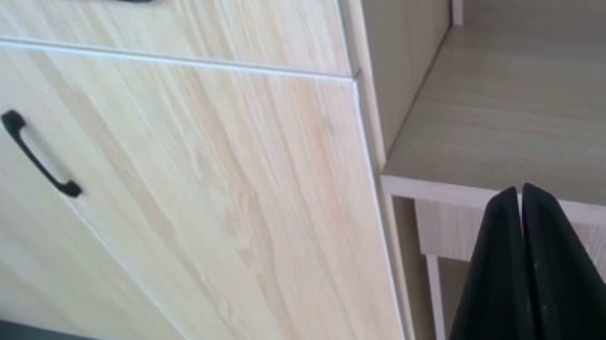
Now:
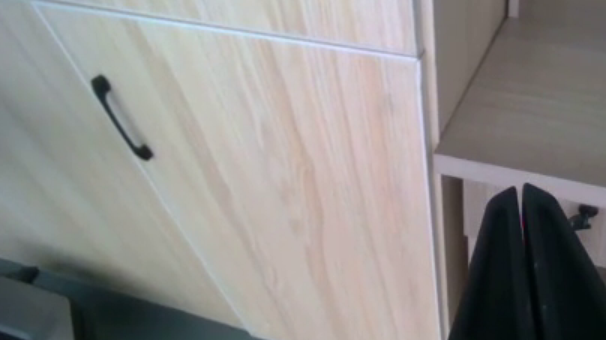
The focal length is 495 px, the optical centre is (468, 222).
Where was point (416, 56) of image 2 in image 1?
[351, 76]
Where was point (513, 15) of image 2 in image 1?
[458, 23]
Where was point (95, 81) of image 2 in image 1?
[5, 117]
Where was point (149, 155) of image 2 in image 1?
[77, 191]
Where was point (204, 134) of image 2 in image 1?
[135, 166]
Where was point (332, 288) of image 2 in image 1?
[290, 315]
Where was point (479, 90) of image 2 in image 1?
[425, 104]
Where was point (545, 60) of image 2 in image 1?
[492, 69]
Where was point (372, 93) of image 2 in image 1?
[310, 116]
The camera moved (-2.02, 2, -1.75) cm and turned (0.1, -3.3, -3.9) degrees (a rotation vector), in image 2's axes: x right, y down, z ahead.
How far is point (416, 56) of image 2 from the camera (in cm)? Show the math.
Same point in image 1: (351, 76)
Lens distortion: small
With the camera's turn undone = (351, 76) rotated by (-0.1, 3.3, 3.9) degrees = (391, 72)
Parallax in x = 391 − 416 = -25 px
Pixels from centre = 391 − 468 = -77 px
Depth = (focal length × move right − pixels from centre × move ahead) ÷ parallax = (495 × (-2.02) − (-77) × (-1.75)) ÷ (-25) = (-999.9 − 134.75) ÷ (-25) = -1134.65 ÷ (-25) = 45.4 cm
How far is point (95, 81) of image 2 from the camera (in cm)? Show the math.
Same point in image 1: (5, 117)
Lens distortion: small
With the camera's turn undone = (5, 117) rotated by (-0.1, 3.3, 3.9) degrees = (64, 94)
Parallax in x = 64 − 95 = -31 px
Pixels from centre = 64 − 468 = -404 px
Depth = (focal length × move right − pixels from centre × move ahead) ÷ parallax = (495 × (-2.02) − (-404) × (-1.75)) ÷ (-31) = (-999.9 − 707) ÷ (-31) = -1706.9 ÷ (-31) = 55.1 cm
